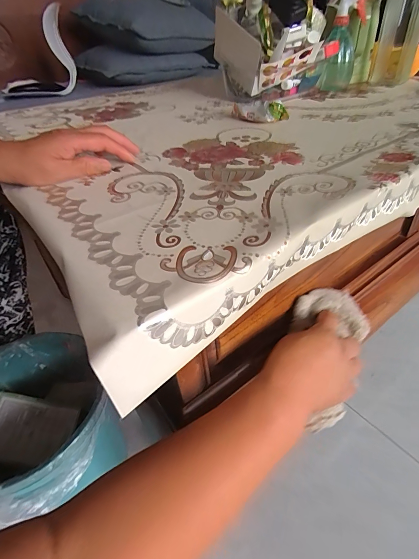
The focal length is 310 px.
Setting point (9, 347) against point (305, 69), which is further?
point (305, 69)

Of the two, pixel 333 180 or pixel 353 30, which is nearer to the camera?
pixel 333 180

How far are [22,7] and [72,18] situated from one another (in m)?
0.203

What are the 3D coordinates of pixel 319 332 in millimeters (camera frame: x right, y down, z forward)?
(112, 53, 311)

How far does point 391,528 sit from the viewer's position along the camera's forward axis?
503 mm

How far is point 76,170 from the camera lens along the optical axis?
1.182 feet

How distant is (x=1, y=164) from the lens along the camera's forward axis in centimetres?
33.1

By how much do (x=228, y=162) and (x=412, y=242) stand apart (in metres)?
0.344

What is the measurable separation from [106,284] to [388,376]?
705mm

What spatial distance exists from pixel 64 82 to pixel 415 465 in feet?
6.310

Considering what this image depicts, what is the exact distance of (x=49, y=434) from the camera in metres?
0.486

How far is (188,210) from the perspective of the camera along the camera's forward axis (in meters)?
0.291

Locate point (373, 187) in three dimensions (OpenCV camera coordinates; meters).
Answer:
(0.162, -0.090, 0.292)

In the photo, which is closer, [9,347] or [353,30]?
[9,347]

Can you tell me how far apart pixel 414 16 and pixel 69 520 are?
102.5cm

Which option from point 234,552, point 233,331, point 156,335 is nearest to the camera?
point 156,335

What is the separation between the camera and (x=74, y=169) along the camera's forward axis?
359 mm

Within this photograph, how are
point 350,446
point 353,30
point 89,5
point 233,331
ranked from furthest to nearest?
point 89,5, point 353,30, point 350,446, point 233,331

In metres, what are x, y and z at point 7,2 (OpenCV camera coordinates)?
(-0.868, -1.197, 1.311)

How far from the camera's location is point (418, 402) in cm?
63.9

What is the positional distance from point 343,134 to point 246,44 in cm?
26.4

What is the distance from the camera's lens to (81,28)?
137.5 centimetres

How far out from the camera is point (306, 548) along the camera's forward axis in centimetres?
49.9
